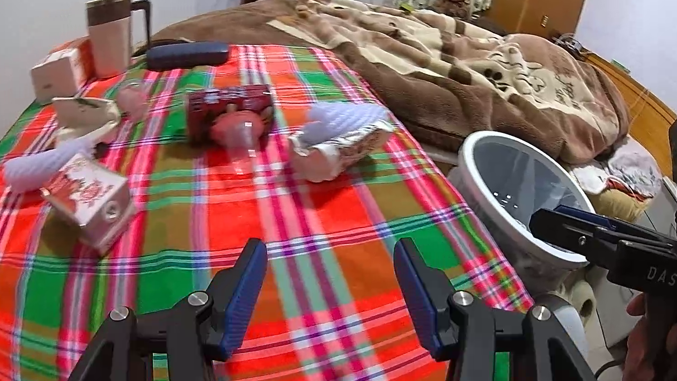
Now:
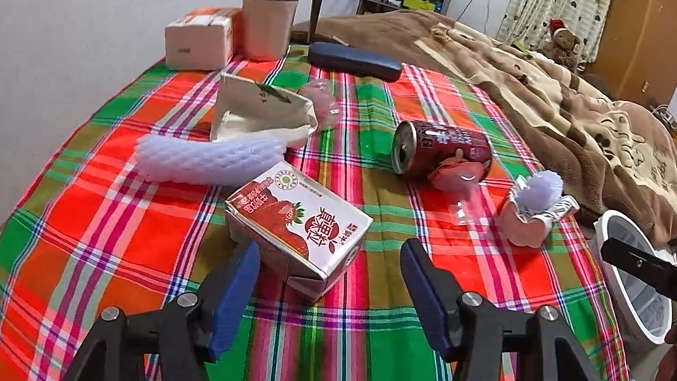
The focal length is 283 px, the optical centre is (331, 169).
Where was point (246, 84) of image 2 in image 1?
[69, 101]
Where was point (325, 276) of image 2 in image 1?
[83, 226]
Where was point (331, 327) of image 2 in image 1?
[113, 273]
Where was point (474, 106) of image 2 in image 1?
[309, 66]
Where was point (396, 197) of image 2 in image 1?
[182, 161]
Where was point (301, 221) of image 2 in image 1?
[80, 190]
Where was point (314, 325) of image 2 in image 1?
[104, 273]
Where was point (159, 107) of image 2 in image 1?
[29, 138]
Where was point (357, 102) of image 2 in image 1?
[175, 91]
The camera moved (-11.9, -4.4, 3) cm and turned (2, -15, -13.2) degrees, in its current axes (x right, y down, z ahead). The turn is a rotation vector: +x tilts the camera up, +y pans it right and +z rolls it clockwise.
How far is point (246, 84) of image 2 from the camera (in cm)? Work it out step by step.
Match in image 1: (69, 101)
Lens distortion: too large to triangulate
Depth by eye ≈ 22.3 cm
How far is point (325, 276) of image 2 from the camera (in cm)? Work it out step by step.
Match in image 1: (83, 226)
Lens distortion: too large to triangulate
Depth by eye ≈ 12.8 cm
